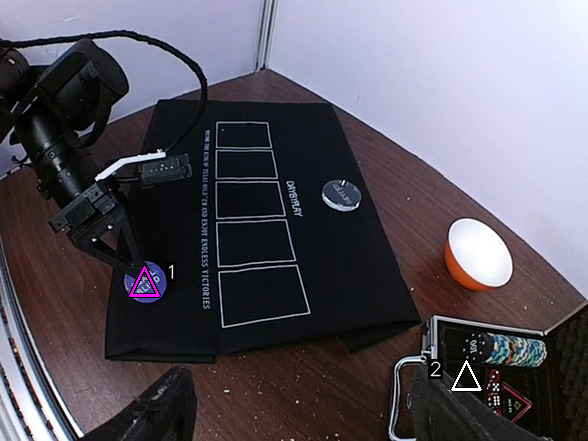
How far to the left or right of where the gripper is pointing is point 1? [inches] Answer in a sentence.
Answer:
The lateral offset of point 1 from the gripper fingertips is 6.5in to the left.
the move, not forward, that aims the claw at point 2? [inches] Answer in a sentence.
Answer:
Relative to where the gripper currently aims, point 2 lies 8.2in to the right and 8.5in down.
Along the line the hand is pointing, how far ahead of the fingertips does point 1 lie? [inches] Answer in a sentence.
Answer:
Along where the gripper points, the separation between its tips and point 1 is 7.4in.
